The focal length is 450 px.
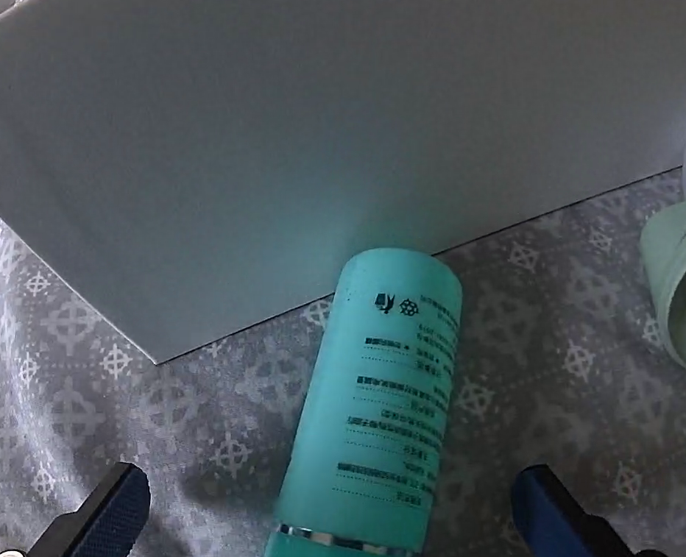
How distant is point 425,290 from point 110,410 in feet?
0.32

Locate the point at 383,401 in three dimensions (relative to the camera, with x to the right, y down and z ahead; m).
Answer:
(0.008, 0.025, 0.090)

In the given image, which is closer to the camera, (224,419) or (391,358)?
(391,358)

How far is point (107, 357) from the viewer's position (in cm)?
12.9

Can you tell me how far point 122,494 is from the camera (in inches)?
3.38

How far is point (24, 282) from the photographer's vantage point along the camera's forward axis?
0.490ft

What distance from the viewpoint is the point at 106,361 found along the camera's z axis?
128 mm

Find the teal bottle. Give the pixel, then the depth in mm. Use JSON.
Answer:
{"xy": [361, 482], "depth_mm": 82}

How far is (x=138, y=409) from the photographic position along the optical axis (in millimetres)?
119

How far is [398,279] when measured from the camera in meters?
0.10

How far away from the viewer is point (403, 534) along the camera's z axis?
80mm

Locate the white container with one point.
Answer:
[258, 92]

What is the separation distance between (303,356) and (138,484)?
5.7 centimetres

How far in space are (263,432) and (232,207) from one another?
60 millimetres

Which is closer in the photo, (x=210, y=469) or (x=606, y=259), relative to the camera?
(x=210, y=469)

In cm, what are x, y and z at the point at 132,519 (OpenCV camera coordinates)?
(-5.1, 5.7, 8.9)

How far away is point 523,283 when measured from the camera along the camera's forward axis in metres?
0.13

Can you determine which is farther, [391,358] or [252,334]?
[252,334]

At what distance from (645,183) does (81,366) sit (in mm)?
214
